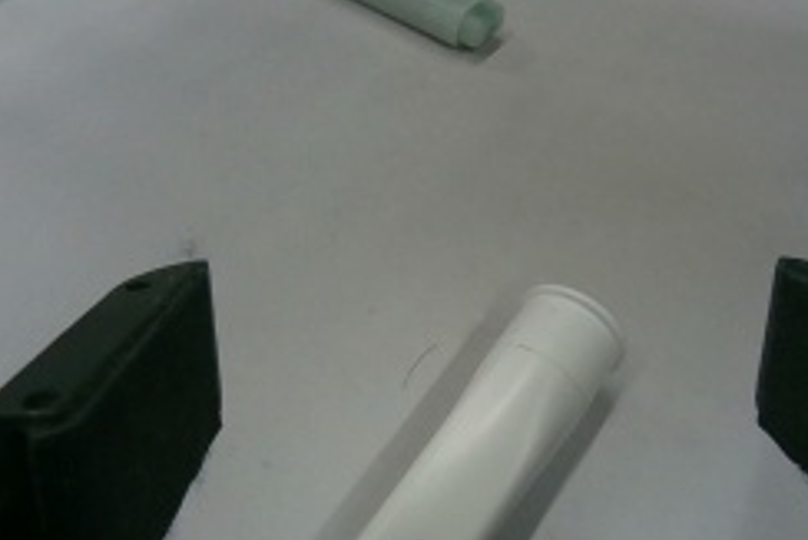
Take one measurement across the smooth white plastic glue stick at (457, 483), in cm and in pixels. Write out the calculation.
True size ~ 1.8 cm
Opposite edges: (420, 457), (500, 515)
Apparent size = sqrt((500 - 420)**2 + (515 - 457)**2) = 99 px
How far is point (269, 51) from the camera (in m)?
0.243
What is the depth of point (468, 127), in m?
0.230
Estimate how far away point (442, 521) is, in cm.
12.8
